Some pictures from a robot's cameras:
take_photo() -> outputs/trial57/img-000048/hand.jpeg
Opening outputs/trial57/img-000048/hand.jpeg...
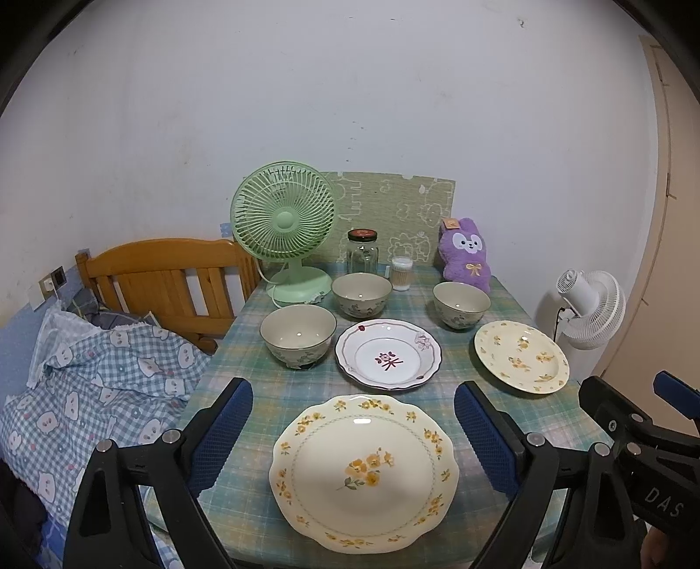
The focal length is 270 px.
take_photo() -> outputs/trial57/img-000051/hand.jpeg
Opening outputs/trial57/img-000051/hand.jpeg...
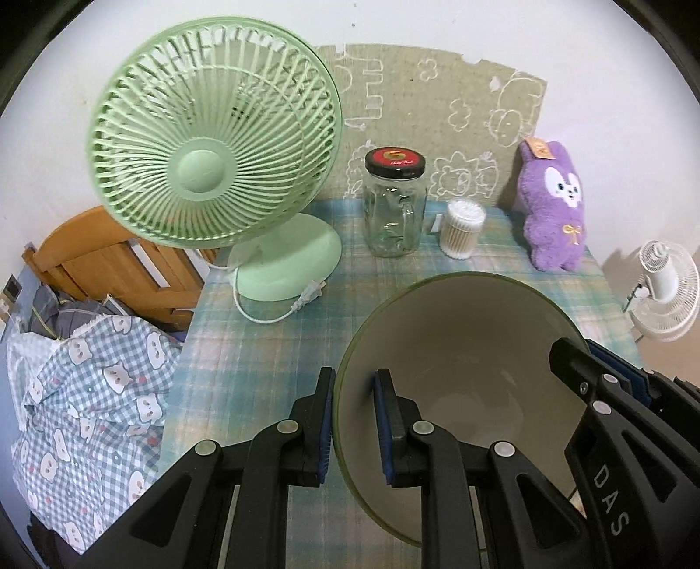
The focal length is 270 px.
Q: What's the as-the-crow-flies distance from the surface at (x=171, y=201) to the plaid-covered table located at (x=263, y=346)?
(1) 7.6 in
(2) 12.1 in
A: 1
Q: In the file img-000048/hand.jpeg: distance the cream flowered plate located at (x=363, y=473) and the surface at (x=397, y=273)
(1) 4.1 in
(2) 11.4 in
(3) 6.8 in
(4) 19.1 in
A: 4
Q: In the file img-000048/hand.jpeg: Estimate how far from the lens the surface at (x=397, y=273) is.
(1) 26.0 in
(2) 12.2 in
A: 1
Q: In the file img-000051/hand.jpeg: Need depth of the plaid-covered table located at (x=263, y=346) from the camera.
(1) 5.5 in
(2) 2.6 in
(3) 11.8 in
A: 3
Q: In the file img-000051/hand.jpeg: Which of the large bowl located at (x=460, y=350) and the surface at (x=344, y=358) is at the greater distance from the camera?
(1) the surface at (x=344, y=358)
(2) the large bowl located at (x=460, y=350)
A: 2
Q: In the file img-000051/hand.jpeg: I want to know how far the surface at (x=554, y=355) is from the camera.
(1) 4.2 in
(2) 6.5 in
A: 1
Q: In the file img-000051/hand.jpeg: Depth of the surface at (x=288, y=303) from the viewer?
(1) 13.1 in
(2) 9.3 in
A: 1
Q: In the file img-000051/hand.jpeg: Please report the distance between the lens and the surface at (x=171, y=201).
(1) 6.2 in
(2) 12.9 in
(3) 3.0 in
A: 1
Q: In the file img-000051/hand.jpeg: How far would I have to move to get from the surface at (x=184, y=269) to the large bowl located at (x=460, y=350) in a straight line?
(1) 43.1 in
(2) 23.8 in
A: 2
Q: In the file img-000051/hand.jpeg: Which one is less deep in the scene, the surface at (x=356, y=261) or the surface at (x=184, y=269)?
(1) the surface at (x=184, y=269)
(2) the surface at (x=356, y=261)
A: 2
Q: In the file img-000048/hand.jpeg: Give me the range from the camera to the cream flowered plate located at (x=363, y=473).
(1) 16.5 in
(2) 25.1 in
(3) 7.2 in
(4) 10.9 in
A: 4
